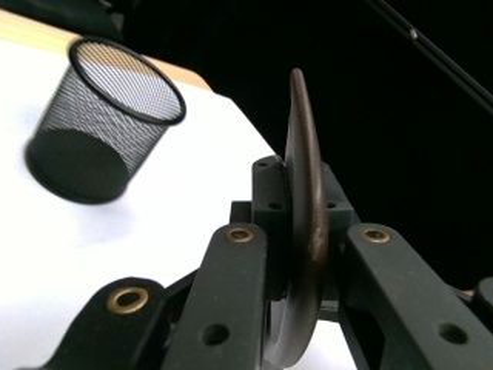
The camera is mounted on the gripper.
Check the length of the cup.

About 5.0 inches.

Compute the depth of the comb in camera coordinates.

About 3.2 inches.

